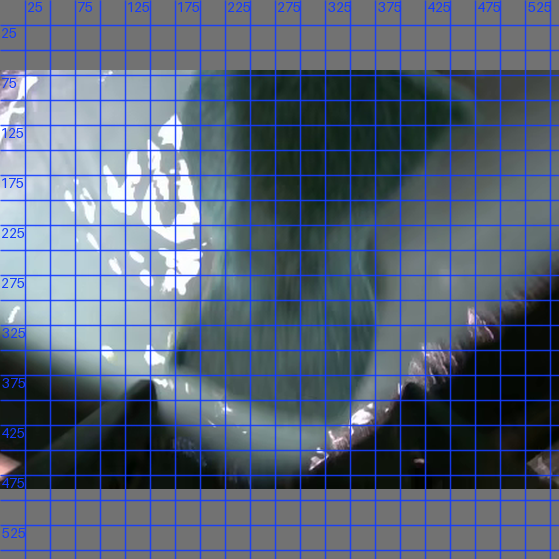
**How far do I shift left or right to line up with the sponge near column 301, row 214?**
Right by 0.008 metres.

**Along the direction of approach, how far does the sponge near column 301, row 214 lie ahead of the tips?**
Approximately 0.043 metres.

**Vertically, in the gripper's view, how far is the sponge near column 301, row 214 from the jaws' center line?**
Up by 0.029 metres.

